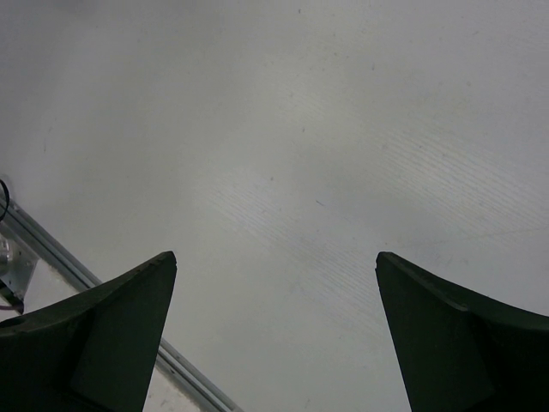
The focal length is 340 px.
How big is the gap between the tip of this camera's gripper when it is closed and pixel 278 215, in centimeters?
23.7

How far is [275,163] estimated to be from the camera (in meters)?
0.384

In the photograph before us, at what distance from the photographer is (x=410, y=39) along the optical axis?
325 millimetres

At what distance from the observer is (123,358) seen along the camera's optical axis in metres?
0.099

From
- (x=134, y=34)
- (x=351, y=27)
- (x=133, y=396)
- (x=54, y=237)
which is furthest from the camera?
(x=54, y=237)

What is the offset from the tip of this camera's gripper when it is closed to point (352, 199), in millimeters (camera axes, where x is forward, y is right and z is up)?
(204, 79, 32)

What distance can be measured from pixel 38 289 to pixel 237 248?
0.385 meters

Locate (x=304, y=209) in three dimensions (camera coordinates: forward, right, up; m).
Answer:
(0.373, 0.029, -0.001)

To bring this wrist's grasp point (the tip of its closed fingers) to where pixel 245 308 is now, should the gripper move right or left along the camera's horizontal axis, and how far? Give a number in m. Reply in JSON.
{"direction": "left", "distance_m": 0.038}

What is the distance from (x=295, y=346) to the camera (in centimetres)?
38.4

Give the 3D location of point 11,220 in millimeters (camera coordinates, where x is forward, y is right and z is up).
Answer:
(570, -456, -20)

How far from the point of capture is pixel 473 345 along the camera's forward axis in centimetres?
7.6

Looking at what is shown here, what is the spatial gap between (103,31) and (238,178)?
30.6 centimetres

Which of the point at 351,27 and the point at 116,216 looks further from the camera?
the point at 116,216

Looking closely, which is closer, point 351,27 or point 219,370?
point 351,27

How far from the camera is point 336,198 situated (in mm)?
359

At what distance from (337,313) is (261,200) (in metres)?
0.151

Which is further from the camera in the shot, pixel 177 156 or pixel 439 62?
pixel 177 156

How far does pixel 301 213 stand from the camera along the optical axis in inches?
14.74

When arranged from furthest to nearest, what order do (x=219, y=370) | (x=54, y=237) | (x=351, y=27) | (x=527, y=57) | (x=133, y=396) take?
(x=54, y=237)
(x=219, y=370)
(x=351, y=27)
(x=527, y=57)
(x=133, y=396)

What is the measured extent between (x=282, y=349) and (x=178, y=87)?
13.65 inches

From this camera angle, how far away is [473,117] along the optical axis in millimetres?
307

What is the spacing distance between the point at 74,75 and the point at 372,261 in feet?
1.647

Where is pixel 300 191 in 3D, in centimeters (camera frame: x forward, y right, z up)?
(37.4, 2.4, 1.8)

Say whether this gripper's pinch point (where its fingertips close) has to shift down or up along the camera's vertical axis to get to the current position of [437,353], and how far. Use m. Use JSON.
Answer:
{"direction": "down", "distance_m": 0.017}

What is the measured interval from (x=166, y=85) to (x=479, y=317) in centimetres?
44.9

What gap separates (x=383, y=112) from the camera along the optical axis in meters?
0.338
